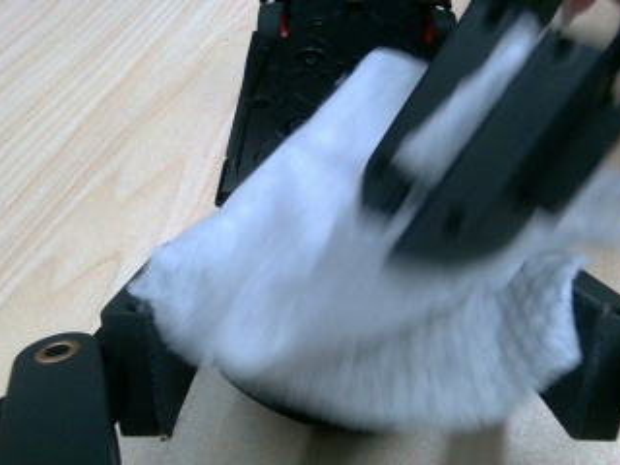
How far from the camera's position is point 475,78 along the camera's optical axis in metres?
0.064

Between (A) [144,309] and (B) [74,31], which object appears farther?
(B) [74,31]

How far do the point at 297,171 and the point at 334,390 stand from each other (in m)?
0.043

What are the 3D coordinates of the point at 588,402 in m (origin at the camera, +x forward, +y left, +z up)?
(0.064, -0.043, -0.026)

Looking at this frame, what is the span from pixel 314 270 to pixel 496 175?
0.032 metres

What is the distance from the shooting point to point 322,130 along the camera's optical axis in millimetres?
92

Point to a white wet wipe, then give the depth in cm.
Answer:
(310, 291), 7.1 cm

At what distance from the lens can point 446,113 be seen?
66mm

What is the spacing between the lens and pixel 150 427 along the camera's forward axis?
7.0 centimetres

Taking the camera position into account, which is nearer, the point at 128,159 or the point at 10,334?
the point at 10,334

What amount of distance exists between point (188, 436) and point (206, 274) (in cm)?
5.9

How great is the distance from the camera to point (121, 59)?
0.198 meters

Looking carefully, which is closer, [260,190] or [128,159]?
[260,190]

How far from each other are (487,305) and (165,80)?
169mm

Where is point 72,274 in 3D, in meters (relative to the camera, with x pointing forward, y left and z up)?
(0.139, 0.078, -0.014)

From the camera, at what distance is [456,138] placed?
0.066 metres

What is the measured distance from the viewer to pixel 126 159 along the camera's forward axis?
0.536ft

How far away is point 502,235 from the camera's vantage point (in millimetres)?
69
